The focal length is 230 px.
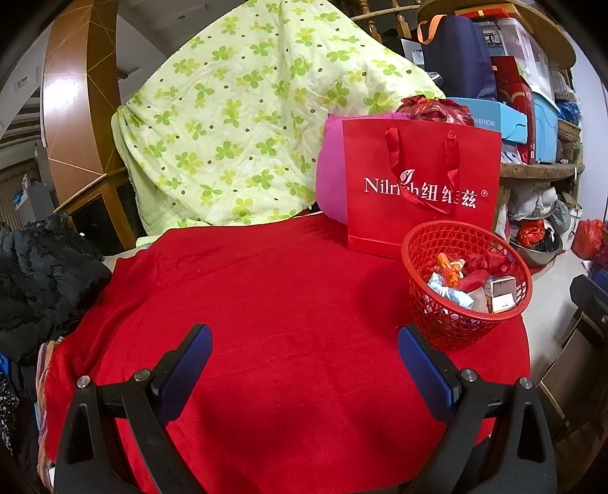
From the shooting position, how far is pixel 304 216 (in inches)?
34.81

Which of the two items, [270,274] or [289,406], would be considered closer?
[289,406]

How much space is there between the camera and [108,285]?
62.7cm

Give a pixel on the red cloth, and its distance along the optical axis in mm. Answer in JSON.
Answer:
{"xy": [266, 296], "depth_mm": 521}

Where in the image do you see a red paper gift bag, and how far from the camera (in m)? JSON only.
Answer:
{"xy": [422, 190], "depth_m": 0.431}

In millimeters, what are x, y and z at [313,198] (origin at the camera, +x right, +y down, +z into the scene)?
(44, -282, 1026)

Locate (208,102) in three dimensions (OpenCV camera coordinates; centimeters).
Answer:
(-45.4, -75.3, 85.2)

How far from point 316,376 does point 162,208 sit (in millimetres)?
1091

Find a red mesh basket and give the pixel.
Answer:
[466, 293]

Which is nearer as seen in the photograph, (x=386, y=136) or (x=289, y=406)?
(x=289, y=406)

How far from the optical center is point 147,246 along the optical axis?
77.4 cm

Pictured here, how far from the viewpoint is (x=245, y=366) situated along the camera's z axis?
1.206 feet

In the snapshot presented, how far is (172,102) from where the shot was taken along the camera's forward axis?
806 mm

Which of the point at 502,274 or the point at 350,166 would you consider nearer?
the point at 502,274

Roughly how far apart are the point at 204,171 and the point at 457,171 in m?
1.004

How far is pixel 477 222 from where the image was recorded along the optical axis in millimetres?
386

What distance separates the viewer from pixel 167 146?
87.9 cm

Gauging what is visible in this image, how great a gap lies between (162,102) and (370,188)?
1089 mm

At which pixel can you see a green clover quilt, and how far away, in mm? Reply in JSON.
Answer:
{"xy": [243, 114], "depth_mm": 919}

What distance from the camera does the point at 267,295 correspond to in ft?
1.725

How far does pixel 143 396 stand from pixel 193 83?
4.141ft
